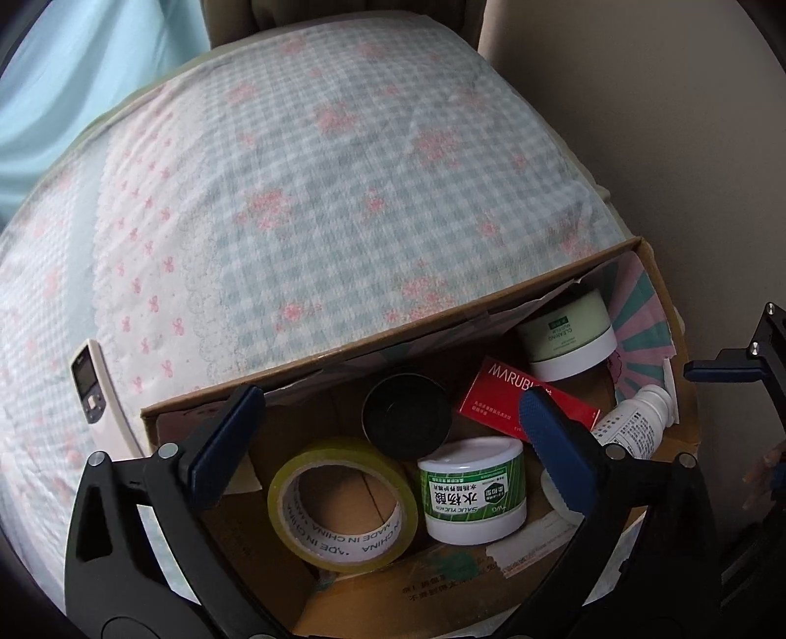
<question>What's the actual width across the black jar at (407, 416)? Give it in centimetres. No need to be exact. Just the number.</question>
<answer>5</answer>
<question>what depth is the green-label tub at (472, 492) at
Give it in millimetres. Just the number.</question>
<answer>138</answer>
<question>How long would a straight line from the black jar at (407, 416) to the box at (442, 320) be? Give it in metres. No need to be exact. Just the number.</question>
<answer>0.07</answer>
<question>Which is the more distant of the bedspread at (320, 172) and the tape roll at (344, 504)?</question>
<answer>bedspread</answer>
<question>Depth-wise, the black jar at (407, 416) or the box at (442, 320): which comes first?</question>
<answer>box</answer>
